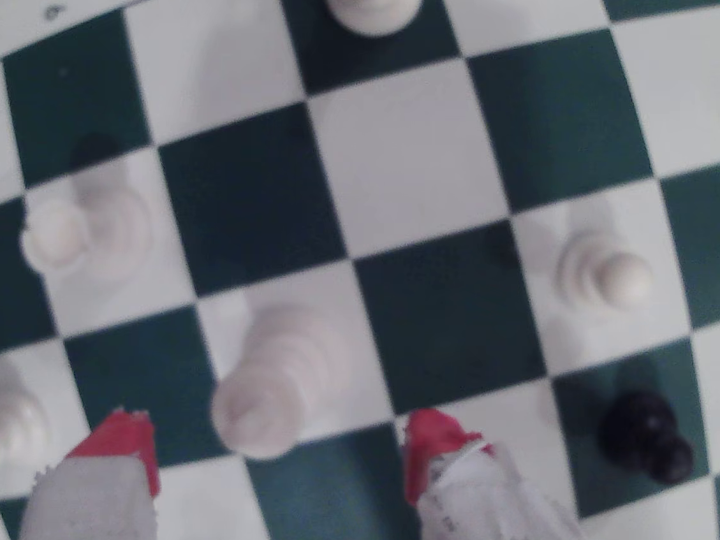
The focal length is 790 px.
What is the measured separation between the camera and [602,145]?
0.577 feet

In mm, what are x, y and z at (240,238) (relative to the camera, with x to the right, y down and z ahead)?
(-28, -7, 182)

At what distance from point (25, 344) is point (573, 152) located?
5.64 inches

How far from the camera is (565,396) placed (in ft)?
0.586

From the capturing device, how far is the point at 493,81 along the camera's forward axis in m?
0.177

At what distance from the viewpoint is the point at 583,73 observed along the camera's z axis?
17.5cm

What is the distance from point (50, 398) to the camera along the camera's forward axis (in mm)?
186

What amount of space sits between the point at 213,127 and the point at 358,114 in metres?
0.034

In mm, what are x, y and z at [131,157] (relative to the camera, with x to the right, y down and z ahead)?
(-55, -27, 183)

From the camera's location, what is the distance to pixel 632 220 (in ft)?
0.578

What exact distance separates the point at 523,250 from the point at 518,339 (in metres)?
0.020

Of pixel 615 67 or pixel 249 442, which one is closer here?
pixel 249 442

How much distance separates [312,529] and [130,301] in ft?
0.233

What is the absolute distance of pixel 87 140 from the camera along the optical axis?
7.20 inches

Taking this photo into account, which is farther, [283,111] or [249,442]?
[283,111]

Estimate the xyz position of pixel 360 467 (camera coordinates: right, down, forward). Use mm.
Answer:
(0, 47, 182)

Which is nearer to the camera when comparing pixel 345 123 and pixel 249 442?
pixel 249 442

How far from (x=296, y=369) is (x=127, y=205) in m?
0.058

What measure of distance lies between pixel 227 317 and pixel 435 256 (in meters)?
0.050

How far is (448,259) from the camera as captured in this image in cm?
17.9

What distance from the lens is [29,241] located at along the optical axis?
151 millimetres
